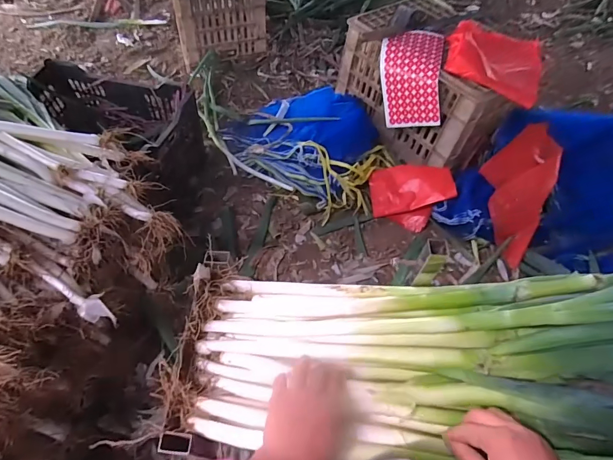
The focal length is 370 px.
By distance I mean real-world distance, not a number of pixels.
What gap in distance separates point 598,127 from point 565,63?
0.879 metres

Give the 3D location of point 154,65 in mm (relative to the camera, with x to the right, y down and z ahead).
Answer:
(-624, -673, 1424)

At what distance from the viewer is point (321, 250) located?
3.341ft

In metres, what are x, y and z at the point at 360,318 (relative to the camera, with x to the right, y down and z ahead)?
(0.075, 0.127, 0.555)

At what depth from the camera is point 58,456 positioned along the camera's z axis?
61.0cm

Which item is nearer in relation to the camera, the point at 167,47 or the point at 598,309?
the point at 598,309

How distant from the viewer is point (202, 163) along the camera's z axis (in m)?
1.101

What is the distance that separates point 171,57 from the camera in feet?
4.797

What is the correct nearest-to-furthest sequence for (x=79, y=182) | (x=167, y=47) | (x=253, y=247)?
(x=79, y=182) < (x=253, y=247) < (x=167, y=47)

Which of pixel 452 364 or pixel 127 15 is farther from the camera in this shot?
pixel 127 15

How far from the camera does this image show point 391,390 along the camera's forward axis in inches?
19.32

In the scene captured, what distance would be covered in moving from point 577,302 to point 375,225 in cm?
60.4

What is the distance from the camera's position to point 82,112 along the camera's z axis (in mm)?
1070

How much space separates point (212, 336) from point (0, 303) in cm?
34.2

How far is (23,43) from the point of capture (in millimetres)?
1448

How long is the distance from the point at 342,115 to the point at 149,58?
0.910 meters

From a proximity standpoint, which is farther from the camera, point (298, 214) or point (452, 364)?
point (298, 214)

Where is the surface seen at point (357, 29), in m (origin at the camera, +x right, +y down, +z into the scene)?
(0.150, -0.605, 1.115)

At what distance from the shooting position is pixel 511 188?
980 mm

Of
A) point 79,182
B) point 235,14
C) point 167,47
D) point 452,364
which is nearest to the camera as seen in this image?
point 452,364

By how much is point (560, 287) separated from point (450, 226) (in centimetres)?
51.8

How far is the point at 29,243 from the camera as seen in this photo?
2.004 feet

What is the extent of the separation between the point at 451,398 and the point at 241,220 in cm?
70.6
